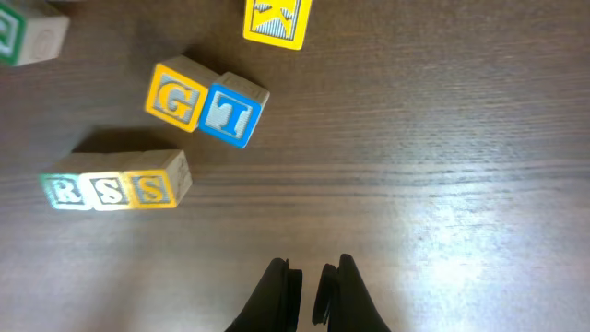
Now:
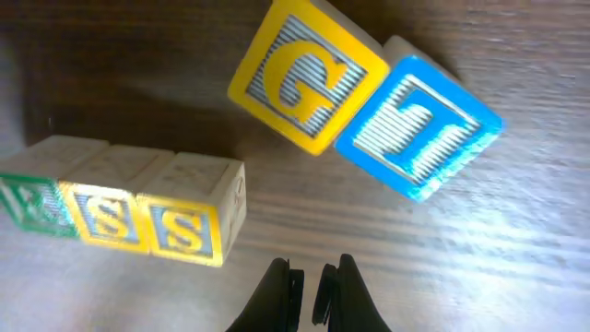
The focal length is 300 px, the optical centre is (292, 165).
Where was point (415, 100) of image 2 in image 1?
[223, 101]
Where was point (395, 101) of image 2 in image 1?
[216, 103]
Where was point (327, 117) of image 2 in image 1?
[190, 114]
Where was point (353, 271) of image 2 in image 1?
on the gripper
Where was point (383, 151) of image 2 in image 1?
[219, 126]
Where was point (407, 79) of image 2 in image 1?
[217, 93]
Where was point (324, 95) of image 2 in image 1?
[186, 104]
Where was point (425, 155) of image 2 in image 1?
[237, 125]
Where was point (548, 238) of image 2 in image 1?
[345, 167]
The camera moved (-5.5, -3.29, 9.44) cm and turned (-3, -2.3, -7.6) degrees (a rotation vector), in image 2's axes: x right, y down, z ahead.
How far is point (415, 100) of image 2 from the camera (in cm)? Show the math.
Match in image 1: (223, 101)
Lens distortion: small
Without the rotation = (223, 101) rotated by (3, 2.3, 7.6) degrees = (245, 77)
Parallax in x = 245 − 415 = -170 px
Pixels from centre = 245 − 292 = -47 px
Depth = (focal length × move right − pixels from centre × move ahead) ÷ parallax = (300 × (-5.5) − (-47) × 9.44) ÷ (-170) = (-1650 − (-443.68)) ÷ (-170) = -1206.32 ÷ (-170) = 7.1 cm
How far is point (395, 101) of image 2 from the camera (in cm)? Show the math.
Match in image 1: (216, 103)
Lens distortion: small
Without the rotation = (216, 103) rotated by (3, 2.3, 7.6) degrees = (238, 78)
Parallax in x = 238 − 395 = -157 px
Pixels from centre = 238 − 292 = -54 px
Depth = (focal length × move right − pixels from centre × move ahead) ÷ parallax = (300 × (-5.5) − (-54) × 9.44) ÷ (-157) = (-1650 − (-509.76)) ÷ (-157) = -1140.24 ÷ (-157) = 7.3 cm
